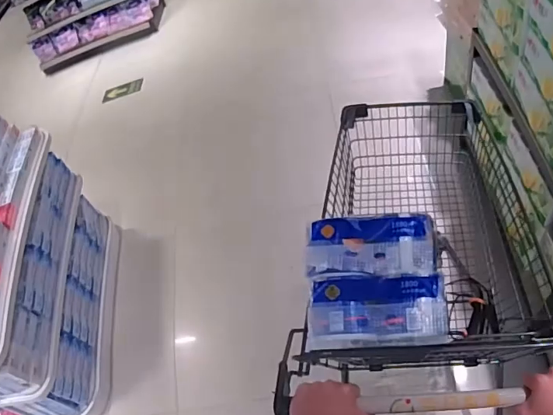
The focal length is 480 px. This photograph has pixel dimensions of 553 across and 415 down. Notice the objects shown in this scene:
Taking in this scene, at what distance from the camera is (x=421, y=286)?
0.687 m

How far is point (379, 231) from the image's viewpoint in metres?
0.758

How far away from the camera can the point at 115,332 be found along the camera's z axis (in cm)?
192.0

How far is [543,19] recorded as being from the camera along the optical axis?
3.383ft

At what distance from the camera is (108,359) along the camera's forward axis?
1822 mm

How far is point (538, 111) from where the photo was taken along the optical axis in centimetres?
117.8

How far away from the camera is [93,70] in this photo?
3188 mm

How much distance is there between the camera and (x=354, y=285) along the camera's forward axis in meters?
0.723

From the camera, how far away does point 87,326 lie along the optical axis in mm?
1733
